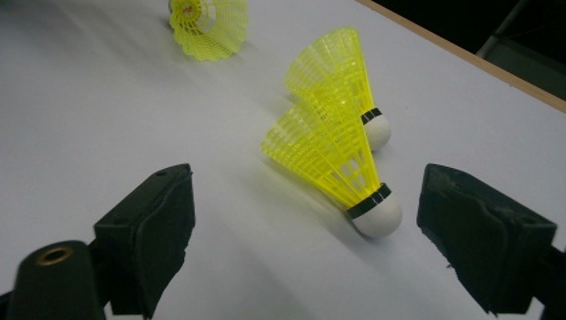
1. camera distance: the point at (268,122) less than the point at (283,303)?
No
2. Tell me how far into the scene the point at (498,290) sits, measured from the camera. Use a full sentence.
The estimated depth of the point at (498,290) from the camera is 2.6 inches.
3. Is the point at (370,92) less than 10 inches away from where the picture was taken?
Yes
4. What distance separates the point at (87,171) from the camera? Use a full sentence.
Relative to the camera, the point at (87,171) sits at a depth of 6.1 inches.
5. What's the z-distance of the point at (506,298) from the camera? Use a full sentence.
Along the camera's viewing axis, the point at (506,298) is 2.6 inches out.
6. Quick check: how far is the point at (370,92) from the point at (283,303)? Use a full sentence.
The vector from the point at (370,92) to the point at (283,303) has a length of 5.7 inches.
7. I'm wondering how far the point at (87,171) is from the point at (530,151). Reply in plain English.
Straight-line distance, the point at (530,151) to the point at (87,171): 13.3 inches.
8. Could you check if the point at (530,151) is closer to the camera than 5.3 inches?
No
